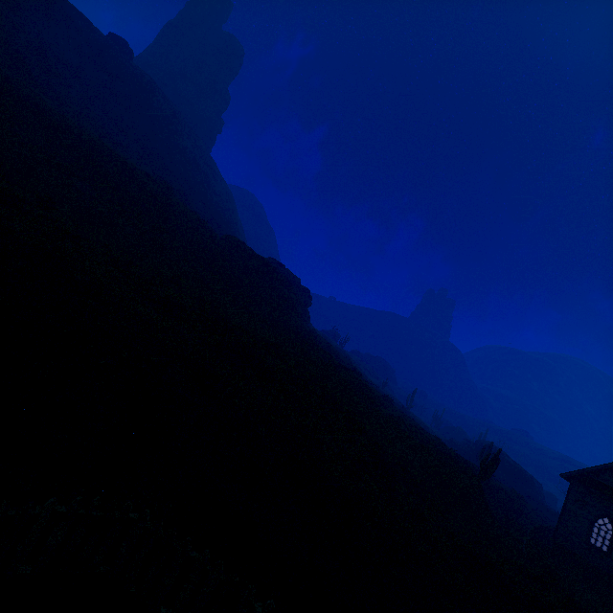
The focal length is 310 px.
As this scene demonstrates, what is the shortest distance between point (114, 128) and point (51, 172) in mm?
23834

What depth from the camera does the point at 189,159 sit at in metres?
49.3

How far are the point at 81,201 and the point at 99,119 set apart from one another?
2353 centimetres

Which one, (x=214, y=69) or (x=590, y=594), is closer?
(x=590, y=594)

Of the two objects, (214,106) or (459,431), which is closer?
(214,106)

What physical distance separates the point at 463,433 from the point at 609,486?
5323 cm

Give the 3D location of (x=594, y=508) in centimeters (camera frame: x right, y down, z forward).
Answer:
(1853, 1298, 1973)

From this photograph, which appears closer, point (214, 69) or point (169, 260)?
point (169, 260)

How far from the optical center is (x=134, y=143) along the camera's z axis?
1512 inches

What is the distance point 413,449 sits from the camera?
19.5m

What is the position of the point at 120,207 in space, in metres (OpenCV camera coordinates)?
(-13.31, -7.09, 21.91)

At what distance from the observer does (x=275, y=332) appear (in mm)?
26969

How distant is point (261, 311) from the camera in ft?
91.0

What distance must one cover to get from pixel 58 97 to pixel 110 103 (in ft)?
30.6

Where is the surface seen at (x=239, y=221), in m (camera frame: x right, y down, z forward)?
(-16.07, -20.47, 74.00)

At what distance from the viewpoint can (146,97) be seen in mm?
43312

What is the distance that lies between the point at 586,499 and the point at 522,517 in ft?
36.5

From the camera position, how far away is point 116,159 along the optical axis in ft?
83.4

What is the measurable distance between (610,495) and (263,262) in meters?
34.7

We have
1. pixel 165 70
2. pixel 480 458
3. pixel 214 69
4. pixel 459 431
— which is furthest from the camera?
pixel 459 431

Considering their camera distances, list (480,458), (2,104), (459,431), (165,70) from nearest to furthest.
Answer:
(2,104), (480,458), (165,70), (459,431)

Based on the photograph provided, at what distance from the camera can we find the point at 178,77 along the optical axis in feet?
189

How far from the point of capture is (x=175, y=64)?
57.5 metres
